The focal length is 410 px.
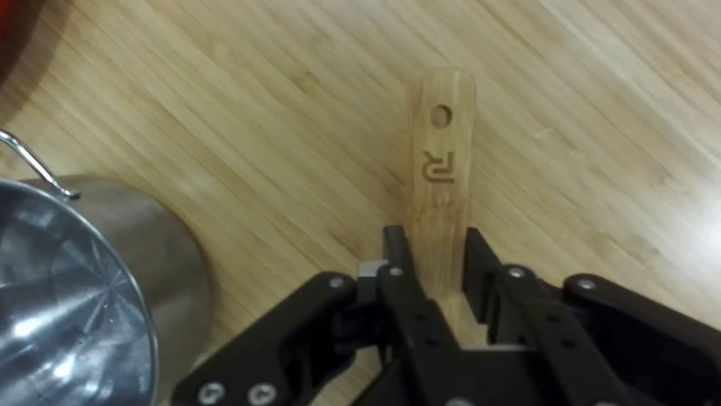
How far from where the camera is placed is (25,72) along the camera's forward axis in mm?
186

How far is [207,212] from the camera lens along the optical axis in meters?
0.19

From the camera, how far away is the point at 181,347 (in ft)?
0.53

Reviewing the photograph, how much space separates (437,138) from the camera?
0.14 metres

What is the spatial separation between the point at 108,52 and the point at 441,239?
0.16 m

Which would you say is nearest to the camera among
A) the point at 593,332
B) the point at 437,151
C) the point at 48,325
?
the point at 593,332

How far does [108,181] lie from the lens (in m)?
0.18

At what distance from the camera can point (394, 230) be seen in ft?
0.53

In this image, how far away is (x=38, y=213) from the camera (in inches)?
6.60

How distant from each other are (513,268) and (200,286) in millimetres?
126

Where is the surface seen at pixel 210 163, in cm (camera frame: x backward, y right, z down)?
(-18.2, -6.6, -1.8)

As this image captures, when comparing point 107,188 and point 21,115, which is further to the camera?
point 21,115

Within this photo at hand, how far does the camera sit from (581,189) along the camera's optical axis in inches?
6.49

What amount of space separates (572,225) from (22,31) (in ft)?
0.82

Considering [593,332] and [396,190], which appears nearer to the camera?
[593,332]

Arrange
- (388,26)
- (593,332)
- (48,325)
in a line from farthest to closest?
(48,325) > (388,26) > (593,332)

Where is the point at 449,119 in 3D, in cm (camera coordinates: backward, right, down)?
(-14.2, 3.0, -2.9)

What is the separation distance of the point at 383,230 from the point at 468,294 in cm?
4.1

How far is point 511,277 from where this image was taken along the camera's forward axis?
0.407ft

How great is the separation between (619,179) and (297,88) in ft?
0.44

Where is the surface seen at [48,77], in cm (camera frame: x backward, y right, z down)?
(-18.5, -14.0, -5.7)

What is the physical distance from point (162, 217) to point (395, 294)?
0.11 metres

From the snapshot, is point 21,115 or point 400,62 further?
point 21,115
